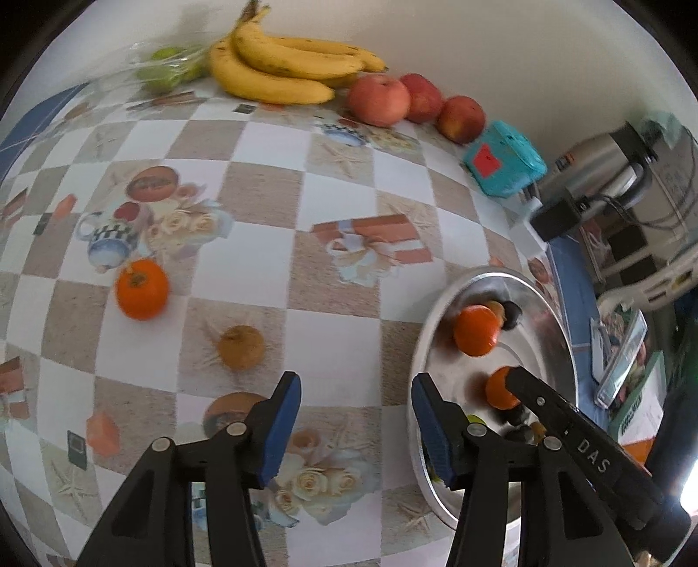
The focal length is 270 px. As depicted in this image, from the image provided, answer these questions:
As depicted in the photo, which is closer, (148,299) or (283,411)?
(283,411)

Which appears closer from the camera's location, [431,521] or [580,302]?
[431,521]

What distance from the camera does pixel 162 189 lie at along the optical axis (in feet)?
0.53

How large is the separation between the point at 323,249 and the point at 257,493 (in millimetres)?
172

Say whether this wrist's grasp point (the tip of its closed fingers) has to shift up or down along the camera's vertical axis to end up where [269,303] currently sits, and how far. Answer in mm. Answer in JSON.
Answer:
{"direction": "up", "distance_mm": 37}

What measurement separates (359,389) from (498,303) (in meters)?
0.14

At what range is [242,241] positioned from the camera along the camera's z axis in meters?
0.17

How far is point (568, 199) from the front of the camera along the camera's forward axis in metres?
0.22

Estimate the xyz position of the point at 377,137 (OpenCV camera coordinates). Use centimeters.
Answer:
(2.7, -19.1, 25.9)

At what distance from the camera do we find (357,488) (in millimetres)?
147

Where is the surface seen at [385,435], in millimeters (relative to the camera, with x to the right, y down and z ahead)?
(22, 87, 166)

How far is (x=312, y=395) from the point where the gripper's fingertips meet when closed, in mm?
43

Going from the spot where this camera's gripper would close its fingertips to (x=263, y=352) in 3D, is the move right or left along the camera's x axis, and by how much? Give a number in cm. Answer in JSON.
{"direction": "left", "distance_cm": 5.0}

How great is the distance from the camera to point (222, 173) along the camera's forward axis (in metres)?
0.18

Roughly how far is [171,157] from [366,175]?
0.603 feet

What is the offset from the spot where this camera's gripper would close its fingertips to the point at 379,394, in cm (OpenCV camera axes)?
(1.8, 2.5, 4.3)

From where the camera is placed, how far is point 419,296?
209 mm

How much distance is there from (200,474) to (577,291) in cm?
52.0

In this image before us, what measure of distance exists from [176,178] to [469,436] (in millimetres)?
252

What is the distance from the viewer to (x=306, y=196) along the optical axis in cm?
20.1

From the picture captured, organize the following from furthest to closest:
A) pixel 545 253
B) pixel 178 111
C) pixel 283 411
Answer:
pixel 545 253, pixel 178 111, pixel 283 411

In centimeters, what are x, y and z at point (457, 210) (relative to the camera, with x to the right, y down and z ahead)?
(11.3, -10.4, 26.3)

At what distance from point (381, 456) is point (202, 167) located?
0.861ft

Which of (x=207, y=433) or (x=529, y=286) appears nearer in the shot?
(x=207, y=433)

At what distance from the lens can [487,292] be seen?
21.8 cm

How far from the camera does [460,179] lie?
0.29 metres

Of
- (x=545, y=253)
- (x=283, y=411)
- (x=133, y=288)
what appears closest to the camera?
(x=283, y=411)
